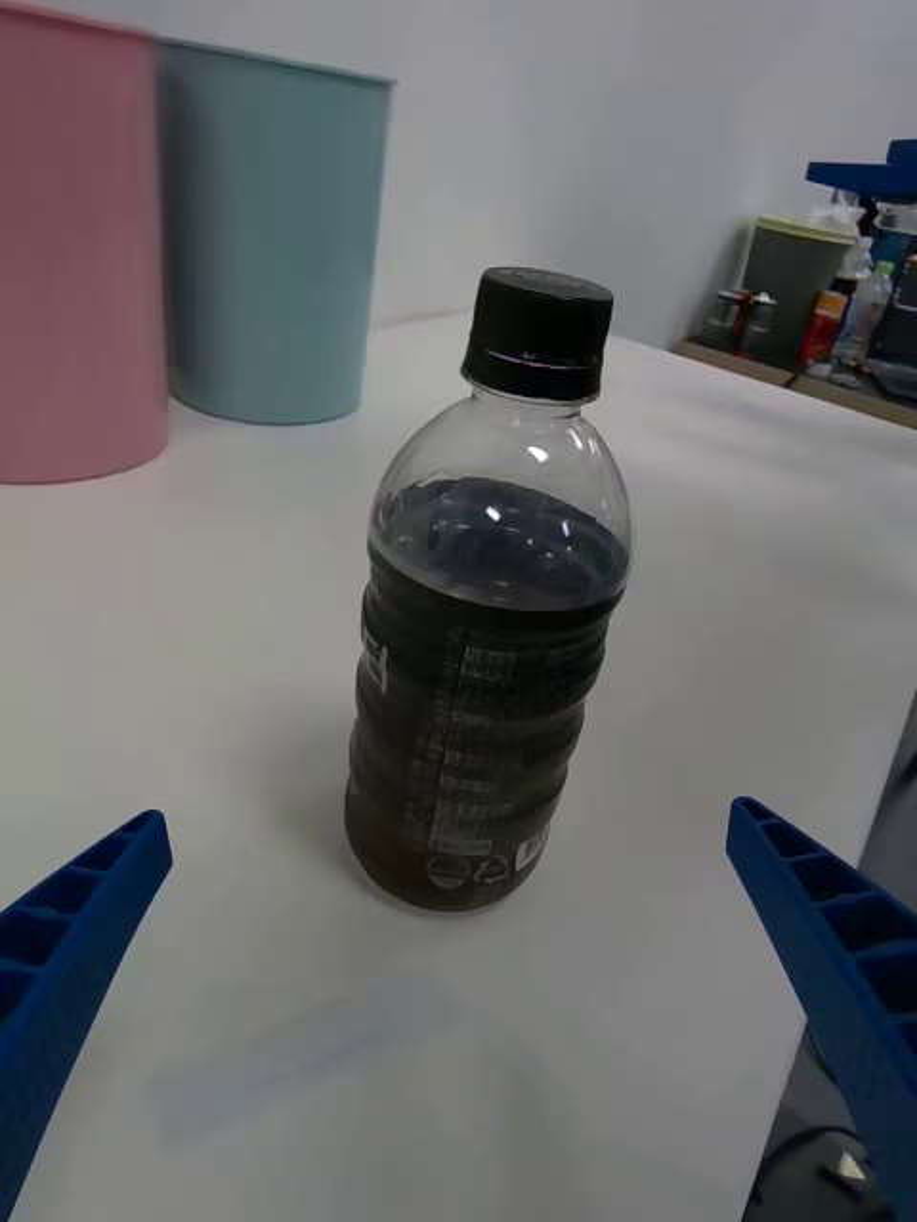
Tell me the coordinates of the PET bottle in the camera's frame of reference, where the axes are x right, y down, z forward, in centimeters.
[0.8, 0.4, 17.5]
